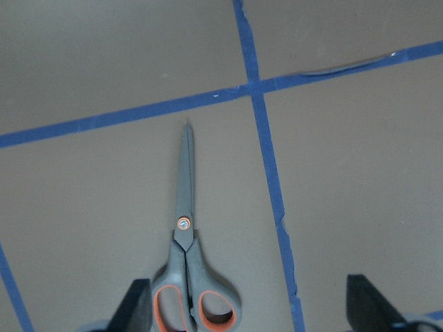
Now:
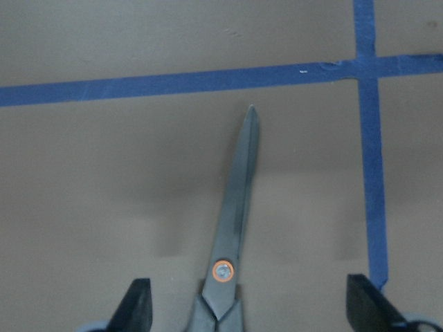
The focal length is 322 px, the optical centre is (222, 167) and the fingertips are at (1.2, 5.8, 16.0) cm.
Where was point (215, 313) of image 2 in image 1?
[183, 248]
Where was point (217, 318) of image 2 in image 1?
[185, 250]
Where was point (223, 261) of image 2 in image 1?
[183, 218]
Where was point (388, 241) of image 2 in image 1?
[282, 192]
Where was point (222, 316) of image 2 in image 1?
[187, 248]
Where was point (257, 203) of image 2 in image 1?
[199, 180]
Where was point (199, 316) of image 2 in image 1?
[173, 251]
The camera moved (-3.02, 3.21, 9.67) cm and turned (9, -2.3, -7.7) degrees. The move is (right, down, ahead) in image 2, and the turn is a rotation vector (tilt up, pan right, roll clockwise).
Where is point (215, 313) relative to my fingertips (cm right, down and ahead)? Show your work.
Match in image 1: (183, 248)
Lens distortion: small
Corrected for the turn = (183, 248) rotated by (-9, 2.3, 7.7) degrees = (180, 298)
Shift in x = 180 - 215 = -35 px
Pixels from centre = 180 - 222 = -42 px
Depth = (focal length * move right - pixels from centre * move ahead) / shift = (322 * (-3.02) - (-42) * 9.67) / (-35) = (-972.44 - (-406.14)) / (-35) = -566.3 / (-35) = 16.2 cm
Right of the camera = (x - centre x) * depth / focal length = (215 - 222) * 16.2 / 322 = -0.4 cm
Down from the camera = (y - centre y) * depth / focal length = (313 - 167) * 16.2 / 322 = 7.3 cm
From the fingertips = (right, down, depth) - fingertips = (-0.4, 7.3, 16.2) - (1.2, 5.8, 16.0) = (-1.6, 1.5, 0.2) cm
Would closing now pinch that exact spot? maybe
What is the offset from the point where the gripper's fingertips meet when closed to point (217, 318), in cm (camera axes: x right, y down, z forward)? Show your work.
Match in image 1: (185, 250)
Lens distortion: small
Corrected for the turn = (185, 250) rotated by (-9, 2.3, 7.7) degrees = (182, 301)
Shift in x = 182 - 217 = -35 px
Pixels from centre = 182 - 222 = -40 px
Depth = (focal length * move right - pixels from centre * move ahead) / shift = (322 * (-3.02) - (-40) * 9.67) / (-35) = (-972.44 - (-386.8)) / (-35) = -585.64 / (-35) = 16.7 cm
Right of the camera = (x - centre x) * depth / focal length = (217 - 222) * 16.7 / 322 = -0.3 cm
Down from the camera = (y - centre y) * depth / focal length = (318 - 167) * 16.7 / 322 = 7.8 cm
From the fingertips = (right, down, depth) - fingertips = (-0.3, 7.8, 16.7) - (1.2, 5.8, 16.0) = (-1.5, 2.0, 0.7) cm
Would closing now pinch that exact spot? no
